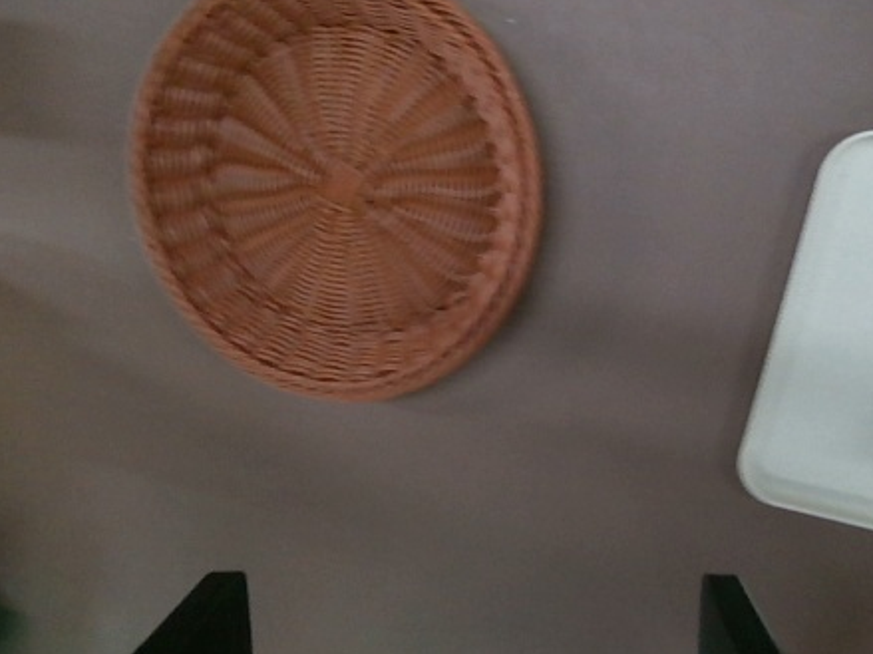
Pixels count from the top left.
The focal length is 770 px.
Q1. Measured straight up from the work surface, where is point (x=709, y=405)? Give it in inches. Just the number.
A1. 0.0

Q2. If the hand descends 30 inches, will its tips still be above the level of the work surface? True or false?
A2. false

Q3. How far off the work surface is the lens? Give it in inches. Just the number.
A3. 21.3

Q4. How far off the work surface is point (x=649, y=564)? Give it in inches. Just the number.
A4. 0.0

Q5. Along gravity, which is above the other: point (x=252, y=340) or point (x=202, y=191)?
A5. point (x=252, y=340)

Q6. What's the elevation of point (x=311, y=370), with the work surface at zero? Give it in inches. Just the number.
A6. 1.7

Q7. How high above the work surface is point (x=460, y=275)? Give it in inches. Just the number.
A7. 0.7

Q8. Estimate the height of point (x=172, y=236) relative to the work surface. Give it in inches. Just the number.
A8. 1.6

